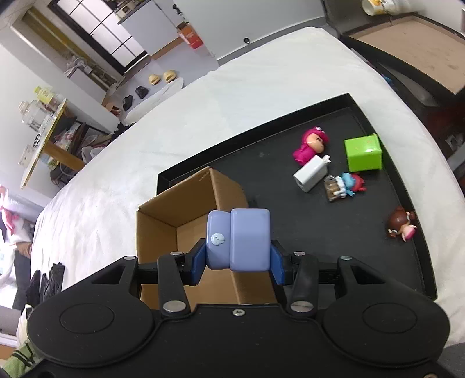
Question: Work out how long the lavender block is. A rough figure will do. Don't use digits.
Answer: thirty-six millimetres

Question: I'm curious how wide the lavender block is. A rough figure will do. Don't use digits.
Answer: twenty-two millimetres

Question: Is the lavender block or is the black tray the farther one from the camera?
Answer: the black tray

